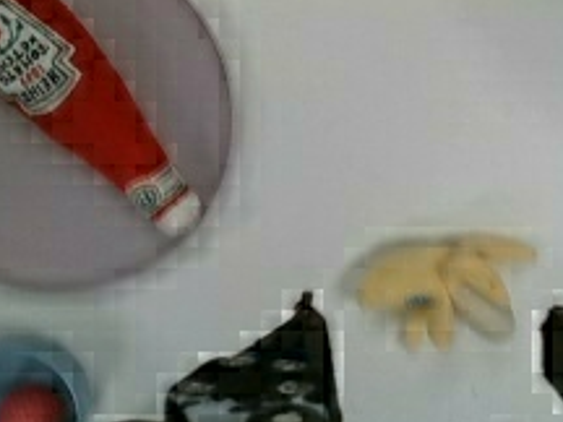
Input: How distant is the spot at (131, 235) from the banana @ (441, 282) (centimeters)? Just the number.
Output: 22.4
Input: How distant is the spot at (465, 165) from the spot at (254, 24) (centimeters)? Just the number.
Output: 18.4
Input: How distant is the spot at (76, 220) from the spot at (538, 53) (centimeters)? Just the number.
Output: 35.4
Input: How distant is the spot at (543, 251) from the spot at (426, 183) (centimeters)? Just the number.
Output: 9.7
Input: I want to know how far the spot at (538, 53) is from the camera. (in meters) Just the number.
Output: 0.580
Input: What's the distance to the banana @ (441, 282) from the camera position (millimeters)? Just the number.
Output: 575
